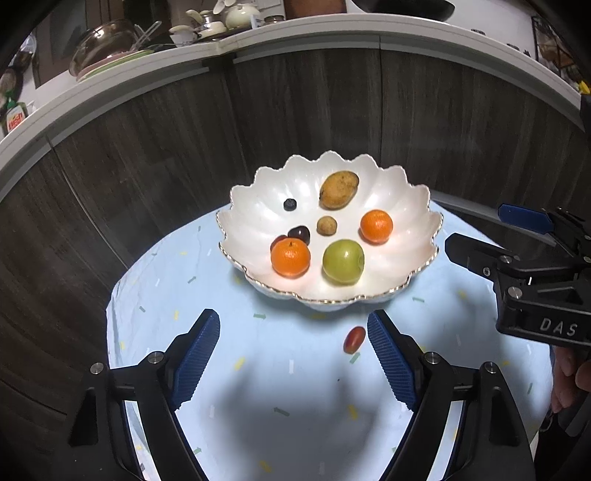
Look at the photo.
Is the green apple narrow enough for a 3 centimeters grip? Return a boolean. False
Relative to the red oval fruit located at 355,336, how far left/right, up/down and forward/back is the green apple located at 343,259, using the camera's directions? 0.9 centimeters left, then 7.6 centimeters up, then 2.5 centimeters forward
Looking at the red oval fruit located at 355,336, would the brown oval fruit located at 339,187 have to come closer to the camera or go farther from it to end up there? Closer
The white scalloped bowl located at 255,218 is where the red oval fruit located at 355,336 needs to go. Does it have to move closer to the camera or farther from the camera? Farther
